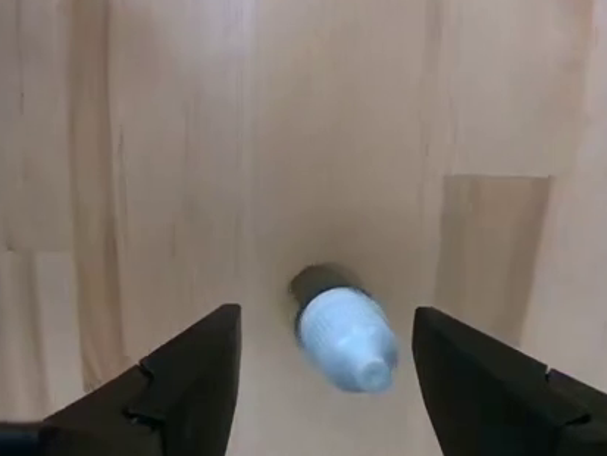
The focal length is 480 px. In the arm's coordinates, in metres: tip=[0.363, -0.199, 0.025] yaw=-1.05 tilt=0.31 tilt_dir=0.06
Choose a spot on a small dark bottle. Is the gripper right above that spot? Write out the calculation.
Small dark bottle: at (343, 328)
Where the gripper would land: (337, 331)
Gap right in the picture ≈ -0.005 m
Gap up in the picture ≈ 0.006 m
Picture right, in the arm's axes = (cos(yaw), sin(yaw)) = (cos(-1.05), sin(-1.05)) = (0.498, -0.867)
Picture up, in the arm's axes = (-sin(yaw), cos(yaw)) = (0.867, 0.498)
Move = gap right × picture right + gap up × picture up = -0.005 × (0.498, -0.867) + 0.006 × (0.867, 0.498) = (0.003, 0.007) m
New position = tip + move = (0.363, -0.199) + (0.003, 0.007) = (0.366, -0.192) m
Length of the move = √(0.003² + 0.007²) = 0.008 m
Lined up (within 0.02 m)? 0.008 < 0.02, so yes
